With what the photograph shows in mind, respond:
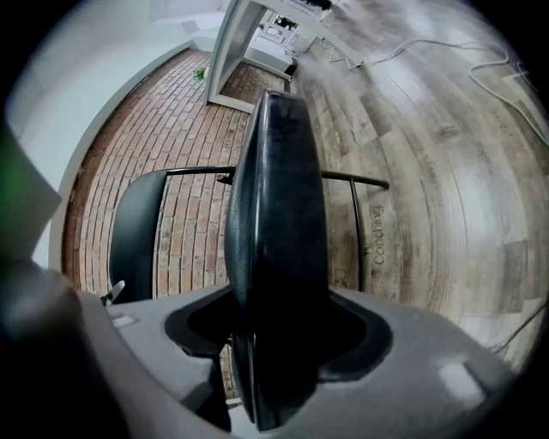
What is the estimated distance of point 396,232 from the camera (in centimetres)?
33.3

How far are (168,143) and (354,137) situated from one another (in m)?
1.011

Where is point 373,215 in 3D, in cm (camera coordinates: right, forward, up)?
(35.7, 41.5, 1.9)

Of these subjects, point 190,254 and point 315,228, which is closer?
point 315,228

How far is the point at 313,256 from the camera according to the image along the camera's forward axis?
0.286 feet

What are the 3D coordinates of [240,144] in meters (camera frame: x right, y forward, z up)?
(-0.244, 0.783, 0.514)

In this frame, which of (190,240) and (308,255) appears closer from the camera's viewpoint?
(308,255)

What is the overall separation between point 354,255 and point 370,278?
0.352 feet

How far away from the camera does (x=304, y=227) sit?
90 millimetres

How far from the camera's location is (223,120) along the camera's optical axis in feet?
2.453

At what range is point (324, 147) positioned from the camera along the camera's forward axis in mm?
675

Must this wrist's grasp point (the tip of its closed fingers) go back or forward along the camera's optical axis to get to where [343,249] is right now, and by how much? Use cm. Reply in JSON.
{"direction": "forward", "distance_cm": 40.7}

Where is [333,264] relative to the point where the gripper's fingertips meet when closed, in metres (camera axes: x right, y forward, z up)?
(0.263, 0.440, -0.146)

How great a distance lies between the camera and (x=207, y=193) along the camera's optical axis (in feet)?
2.115

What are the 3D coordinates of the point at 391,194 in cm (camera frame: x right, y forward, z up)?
(39.7, 35.8, 9.2)

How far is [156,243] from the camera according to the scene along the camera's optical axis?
488 millimetres

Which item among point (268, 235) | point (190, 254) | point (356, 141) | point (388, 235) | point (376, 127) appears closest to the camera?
point (268, 235)

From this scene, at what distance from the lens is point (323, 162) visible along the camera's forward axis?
0.675m

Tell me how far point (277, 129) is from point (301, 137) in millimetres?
22

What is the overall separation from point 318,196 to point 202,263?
67.3cm

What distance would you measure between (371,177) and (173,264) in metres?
0.955

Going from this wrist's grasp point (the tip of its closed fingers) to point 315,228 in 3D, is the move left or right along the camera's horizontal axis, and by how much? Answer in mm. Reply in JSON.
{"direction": "right", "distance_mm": 35}

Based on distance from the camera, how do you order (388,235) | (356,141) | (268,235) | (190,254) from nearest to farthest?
(268,235) < (388,235) < (356,141) < (190,254)

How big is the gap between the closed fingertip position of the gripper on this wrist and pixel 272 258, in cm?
3.7

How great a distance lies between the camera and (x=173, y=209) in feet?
1.808

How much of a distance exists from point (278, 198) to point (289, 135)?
0.199 feet

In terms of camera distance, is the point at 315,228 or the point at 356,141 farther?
the point at 356,141
